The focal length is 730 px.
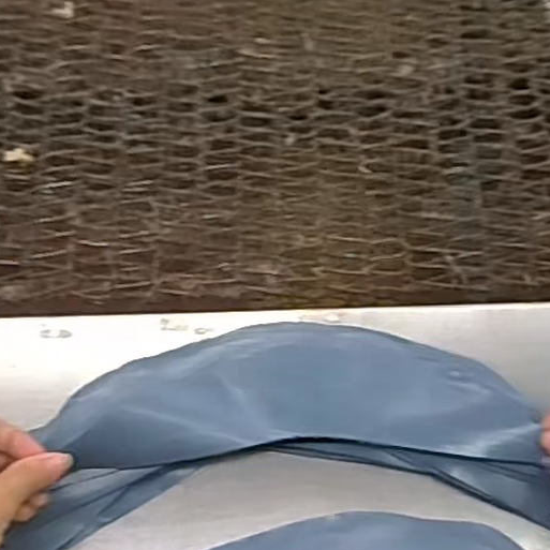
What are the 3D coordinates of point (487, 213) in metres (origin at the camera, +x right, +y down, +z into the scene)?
(0.161, -0.043, 0.565)

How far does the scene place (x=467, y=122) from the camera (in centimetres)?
61.6

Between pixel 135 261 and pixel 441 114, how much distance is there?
0.28m

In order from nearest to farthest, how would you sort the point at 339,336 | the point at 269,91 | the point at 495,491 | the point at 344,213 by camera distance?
the point at 495,491 → the point at 339,336 → the point at 344,213 → the point at 269,91

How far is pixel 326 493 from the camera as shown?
16.78 inches

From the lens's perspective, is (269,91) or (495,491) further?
(269,91)

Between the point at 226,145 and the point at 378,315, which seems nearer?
the point at 378,315

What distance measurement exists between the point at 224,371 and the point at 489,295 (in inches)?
8.33

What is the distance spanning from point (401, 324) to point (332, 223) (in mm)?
113

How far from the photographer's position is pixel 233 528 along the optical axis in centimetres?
41.8

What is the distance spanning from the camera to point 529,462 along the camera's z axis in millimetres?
416

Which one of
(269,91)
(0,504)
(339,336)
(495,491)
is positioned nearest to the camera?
(0,504)

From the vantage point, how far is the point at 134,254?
0.55m

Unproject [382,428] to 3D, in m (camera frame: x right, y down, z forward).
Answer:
(0.063, 0.090, 0.417)

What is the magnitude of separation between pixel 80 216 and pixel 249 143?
0.14m

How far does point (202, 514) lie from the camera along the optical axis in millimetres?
423

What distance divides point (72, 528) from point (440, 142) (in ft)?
1.32

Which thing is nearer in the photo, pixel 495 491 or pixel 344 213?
pixel 495 491

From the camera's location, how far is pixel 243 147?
0.61m

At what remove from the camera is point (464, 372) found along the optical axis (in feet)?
1.47

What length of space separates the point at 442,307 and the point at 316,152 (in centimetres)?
17.7

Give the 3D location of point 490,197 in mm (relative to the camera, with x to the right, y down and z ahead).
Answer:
(165, -56, 572)

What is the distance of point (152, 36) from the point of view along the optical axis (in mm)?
668
